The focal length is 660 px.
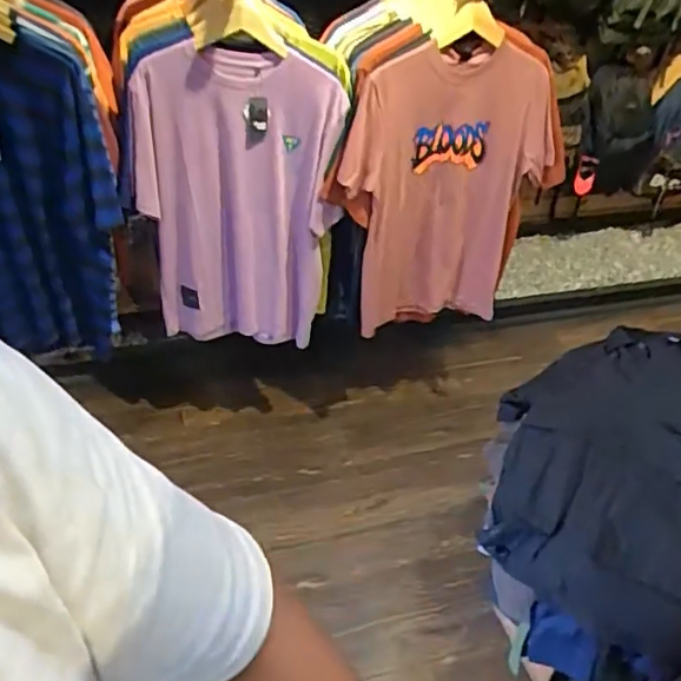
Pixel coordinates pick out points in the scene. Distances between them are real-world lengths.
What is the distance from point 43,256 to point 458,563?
4.179 feet

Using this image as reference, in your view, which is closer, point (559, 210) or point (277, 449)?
point (277, 449)

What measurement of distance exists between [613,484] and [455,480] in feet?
2.447

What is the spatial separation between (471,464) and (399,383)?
1.381ft

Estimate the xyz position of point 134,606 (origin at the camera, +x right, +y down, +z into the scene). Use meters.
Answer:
(-0.097, 0.125, 0.311)

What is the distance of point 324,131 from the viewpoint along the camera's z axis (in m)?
1.452

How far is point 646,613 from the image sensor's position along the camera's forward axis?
3.536ft

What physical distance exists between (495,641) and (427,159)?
111.5 centimetres

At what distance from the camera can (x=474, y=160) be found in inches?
59.07

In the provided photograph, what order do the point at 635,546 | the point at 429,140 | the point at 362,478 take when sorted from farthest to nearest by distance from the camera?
the point at 362,478 > the point at 429,140 > the point at 635,546

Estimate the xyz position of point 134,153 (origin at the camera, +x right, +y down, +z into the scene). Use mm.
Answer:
(-474, -431, 1522)

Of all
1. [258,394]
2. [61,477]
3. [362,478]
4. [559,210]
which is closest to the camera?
[61,477]

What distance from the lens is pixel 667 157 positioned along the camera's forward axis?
2188 millimetres

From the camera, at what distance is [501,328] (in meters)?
2.324

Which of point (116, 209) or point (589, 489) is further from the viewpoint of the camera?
point (116, 209)

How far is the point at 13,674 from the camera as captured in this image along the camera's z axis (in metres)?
0.240

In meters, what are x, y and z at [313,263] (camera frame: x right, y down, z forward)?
(-0.064, -0.185, 1.585)

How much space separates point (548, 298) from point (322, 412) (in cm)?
98.8

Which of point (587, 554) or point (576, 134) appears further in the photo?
point (576, 134)

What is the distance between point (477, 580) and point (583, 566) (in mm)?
580

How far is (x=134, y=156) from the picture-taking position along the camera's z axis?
1521 millimetres

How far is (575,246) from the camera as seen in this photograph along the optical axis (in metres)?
2.394

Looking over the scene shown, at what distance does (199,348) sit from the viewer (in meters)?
2.264
